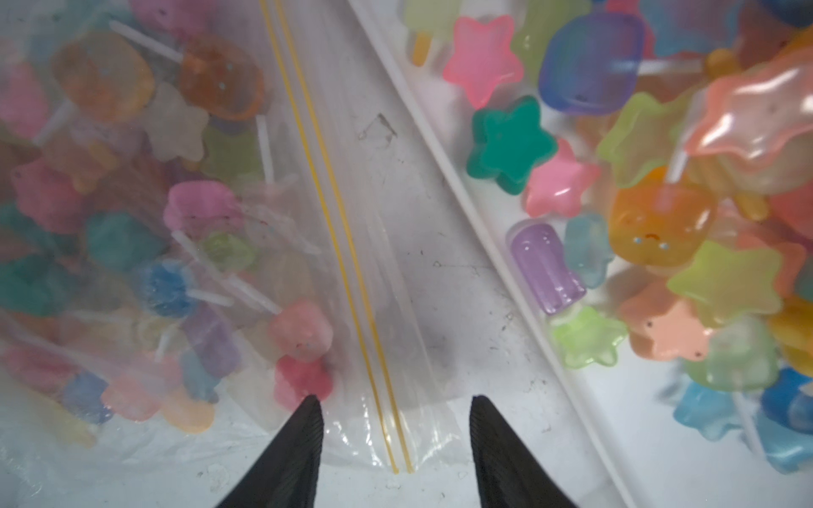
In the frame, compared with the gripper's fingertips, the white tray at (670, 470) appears lower.
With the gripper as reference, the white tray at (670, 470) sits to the right.
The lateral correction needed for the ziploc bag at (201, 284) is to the left.
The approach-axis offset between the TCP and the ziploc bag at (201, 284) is 2.8 cm.
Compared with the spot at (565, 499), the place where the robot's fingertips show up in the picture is higher.
